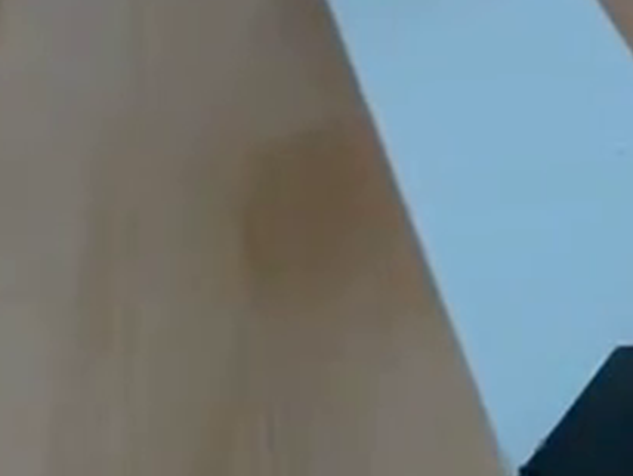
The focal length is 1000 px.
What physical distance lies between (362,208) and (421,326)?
3.9 cm

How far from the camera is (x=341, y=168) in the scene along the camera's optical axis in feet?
0.865

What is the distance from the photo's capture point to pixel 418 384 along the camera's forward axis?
219mm

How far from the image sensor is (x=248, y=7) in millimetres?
316

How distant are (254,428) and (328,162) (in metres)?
0.073

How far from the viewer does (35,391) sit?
255 mm

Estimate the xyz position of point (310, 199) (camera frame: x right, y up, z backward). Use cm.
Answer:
(0.0, 1.0, -26.1)

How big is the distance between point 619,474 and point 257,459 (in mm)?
156

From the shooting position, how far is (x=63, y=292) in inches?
10.70

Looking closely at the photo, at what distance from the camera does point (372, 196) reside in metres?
0.255

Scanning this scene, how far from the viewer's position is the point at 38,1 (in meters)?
0.353

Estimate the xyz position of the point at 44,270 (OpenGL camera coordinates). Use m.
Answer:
(-0.066, -0.008, -0.279)

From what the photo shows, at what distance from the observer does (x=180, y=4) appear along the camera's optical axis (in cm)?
32.8

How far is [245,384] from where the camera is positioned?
9.25 inches

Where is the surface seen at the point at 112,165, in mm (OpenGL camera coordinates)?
(-52, 20, -294)

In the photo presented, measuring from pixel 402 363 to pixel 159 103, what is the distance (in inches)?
4.71

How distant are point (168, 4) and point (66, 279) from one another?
0.100 metres
